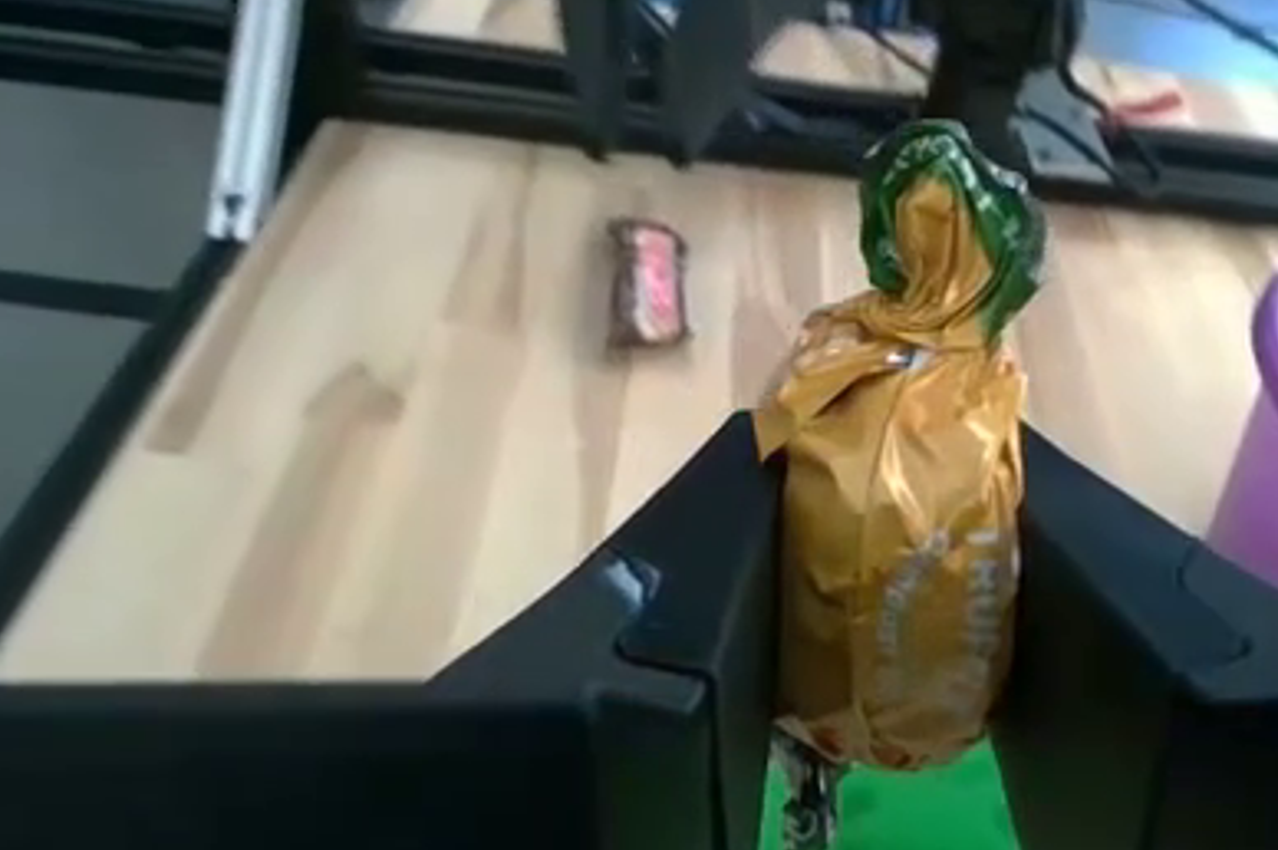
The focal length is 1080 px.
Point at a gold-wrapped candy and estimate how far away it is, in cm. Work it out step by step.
Position in the image: (897, 462)
Endpoints: (865, 763), (913, 122)
Size in pixels = √((913 - 865)² + (763 - 122)²) = 643 px
Real size ≈ 5.3 cm
Distance from the camera = focal length × real size / size in pixels = 1080 × 5.3 / 643 = 8.9 cm
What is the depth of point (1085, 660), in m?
0.07
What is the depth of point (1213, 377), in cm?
52.7
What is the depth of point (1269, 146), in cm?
67.7
